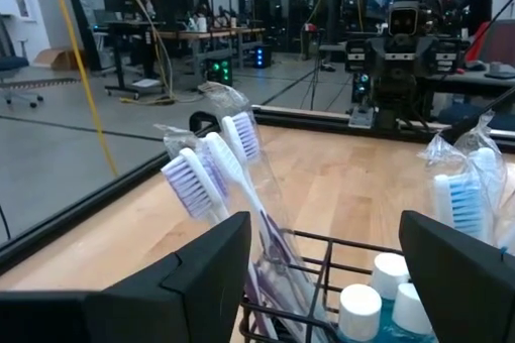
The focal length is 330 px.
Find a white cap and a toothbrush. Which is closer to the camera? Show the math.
White cap: at (358, 316), depth ≈ 17.1 cm
Toothbrush: at (197, 185), depth ≈ 14.6 cm
Compare the depths: 14.6 < 17.1
Answer: toothbrush
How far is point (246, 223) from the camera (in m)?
0.098
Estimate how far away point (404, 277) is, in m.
0.195
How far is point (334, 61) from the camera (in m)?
1.378
